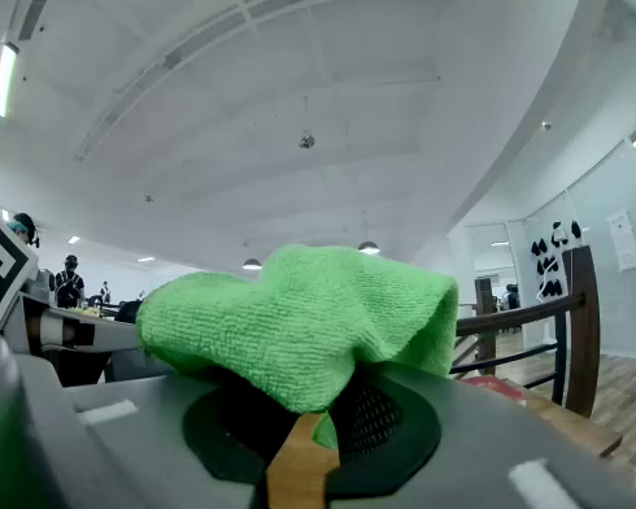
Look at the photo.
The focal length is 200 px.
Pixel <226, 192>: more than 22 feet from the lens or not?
Nope.

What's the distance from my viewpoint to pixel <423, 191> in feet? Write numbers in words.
Ten feet.

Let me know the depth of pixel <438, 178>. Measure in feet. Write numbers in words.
Eight feet.

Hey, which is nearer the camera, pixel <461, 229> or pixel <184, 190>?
Pixel <461, 229>.

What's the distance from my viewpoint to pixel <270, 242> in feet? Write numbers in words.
Nineteen feet.

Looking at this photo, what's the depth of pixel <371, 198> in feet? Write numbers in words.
Thirteen feet.

